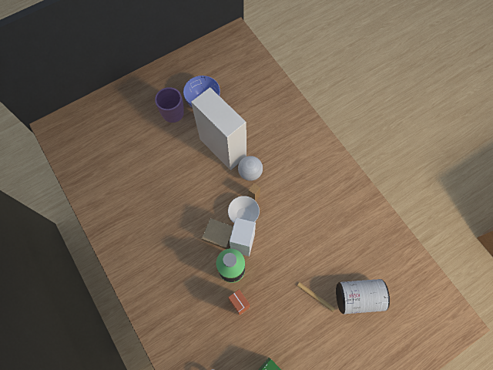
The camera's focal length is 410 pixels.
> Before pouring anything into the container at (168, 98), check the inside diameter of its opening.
6 cm
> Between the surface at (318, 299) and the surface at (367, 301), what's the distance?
12 cm
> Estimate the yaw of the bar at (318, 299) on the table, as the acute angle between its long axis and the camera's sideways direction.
37°
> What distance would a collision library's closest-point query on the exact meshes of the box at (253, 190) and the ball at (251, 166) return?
2 cm
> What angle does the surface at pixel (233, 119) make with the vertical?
90°
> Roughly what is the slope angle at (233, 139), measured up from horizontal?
90°
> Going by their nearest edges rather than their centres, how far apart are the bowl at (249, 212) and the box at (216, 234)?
1 cm
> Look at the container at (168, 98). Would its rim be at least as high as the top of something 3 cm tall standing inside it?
Yes
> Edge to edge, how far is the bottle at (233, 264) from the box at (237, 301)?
3 cm
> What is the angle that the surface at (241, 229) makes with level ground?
0°
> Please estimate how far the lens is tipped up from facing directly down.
20°
